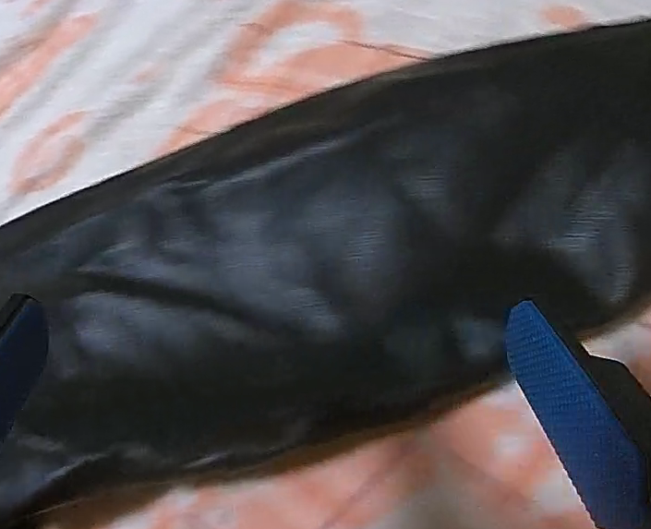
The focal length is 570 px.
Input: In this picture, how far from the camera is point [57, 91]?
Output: 14.2 in
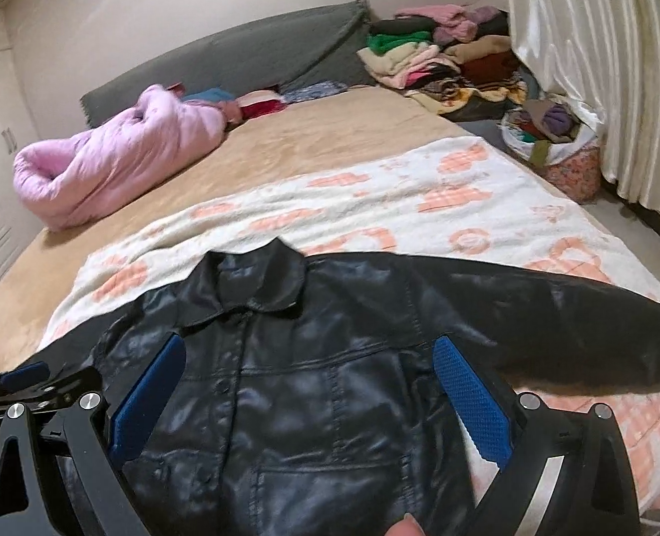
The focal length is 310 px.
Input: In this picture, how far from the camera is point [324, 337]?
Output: 13.0 in
